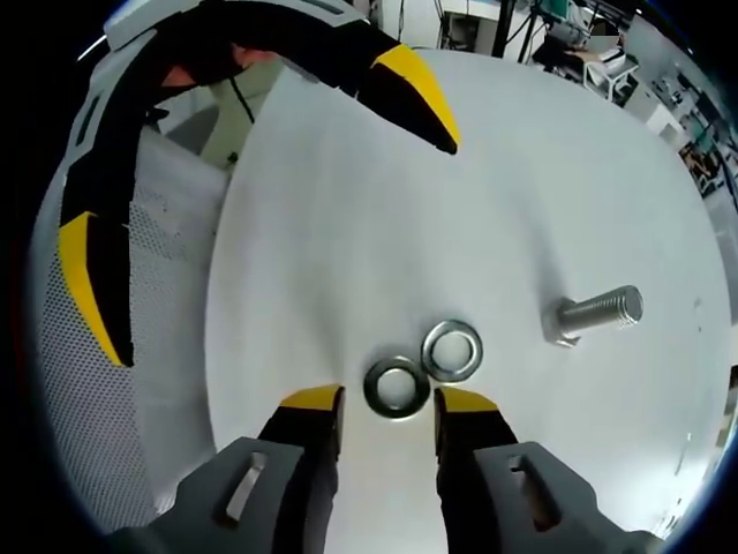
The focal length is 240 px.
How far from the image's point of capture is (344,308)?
135 mm

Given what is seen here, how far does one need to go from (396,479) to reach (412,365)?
0.071 meters

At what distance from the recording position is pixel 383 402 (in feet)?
0.391

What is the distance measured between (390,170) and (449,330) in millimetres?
115

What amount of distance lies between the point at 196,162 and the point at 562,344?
0.307 meters

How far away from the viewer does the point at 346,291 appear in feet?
0.453

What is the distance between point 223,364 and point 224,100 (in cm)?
149.1

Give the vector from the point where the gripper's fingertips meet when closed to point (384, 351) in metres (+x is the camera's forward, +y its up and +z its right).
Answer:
(0.002, 0.024, -0.001)

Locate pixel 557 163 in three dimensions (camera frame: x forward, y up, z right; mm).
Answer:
(161, 109, 164)

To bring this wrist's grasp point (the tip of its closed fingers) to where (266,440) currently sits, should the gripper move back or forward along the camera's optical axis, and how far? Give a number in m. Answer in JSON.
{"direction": "back", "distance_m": 0.065}

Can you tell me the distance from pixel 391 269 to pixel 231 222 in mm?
128

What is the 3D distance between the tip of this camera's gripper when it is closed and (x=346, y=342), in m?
0.037

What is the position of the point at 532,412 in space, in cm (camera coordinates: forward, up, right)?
(11.0, -7.8, 9.1)

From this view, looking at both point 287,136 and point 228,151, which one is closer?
point 287,136

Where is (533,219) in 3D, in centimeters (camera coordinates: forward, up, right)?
(14.5, 4.4, 10.9)

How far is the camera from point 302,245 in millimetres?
148

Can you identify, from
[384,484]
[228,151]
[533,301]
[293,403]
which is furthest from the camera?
[228,151]

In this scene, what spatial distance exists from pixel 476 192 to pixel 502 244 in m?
0.041

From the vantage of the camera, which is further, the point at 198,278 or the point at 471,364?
the point at 198,278

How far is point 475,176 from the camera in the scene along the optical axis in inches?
6.18

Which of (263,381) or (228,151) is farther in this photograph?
(228,151)

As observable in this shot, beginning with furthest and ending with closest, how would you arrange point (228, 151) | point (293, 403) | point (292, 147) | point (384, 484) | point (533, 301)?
point (228, 151) → point (292, 147) → point (533, 301) → point (384, 484) → point (293, 403)

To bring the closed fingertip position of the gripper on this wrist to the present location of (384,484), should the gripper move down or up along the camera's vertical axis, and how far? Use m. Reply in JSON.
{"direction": "down", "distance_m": 0.054}

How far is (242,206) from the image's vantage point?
6.39 inches

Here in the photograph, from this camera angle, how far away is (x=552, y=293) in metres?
0.130

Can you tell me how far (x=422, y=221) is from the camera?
0.148 meters

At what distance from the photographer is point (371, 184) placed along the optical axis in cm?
15.9
